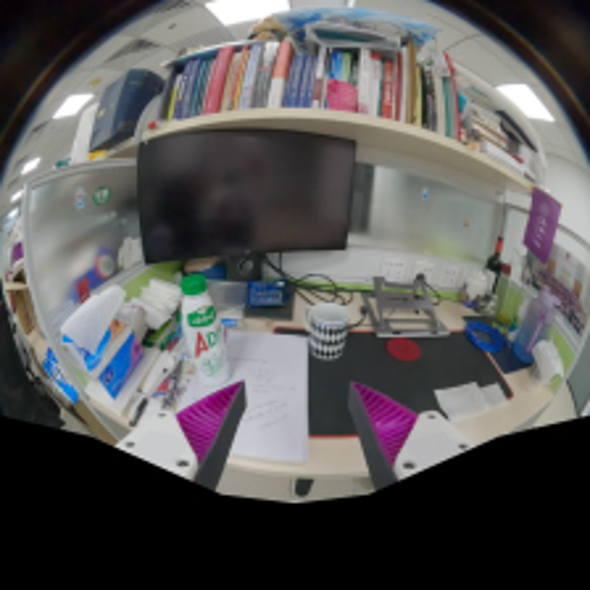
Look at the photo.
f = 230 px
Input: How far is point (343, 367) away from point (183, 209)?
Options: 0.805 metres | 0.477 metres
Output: 0.477 metres
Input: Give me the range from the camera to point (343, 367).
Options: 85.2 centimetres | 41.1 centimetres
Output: 41.1 centimetres
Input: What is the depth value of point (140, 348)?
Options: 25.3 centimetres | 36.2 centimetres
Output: 36.2 centimetres
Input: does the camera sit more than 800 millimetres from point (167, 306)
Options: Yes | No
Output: No
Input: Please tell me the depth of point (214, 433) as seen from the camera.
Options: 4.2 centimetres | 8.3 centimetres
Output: 8.3 centimetres
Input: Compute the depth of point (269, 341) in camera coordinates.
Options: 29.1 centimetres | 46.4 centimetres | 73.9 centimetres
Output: 46.4 centimetres
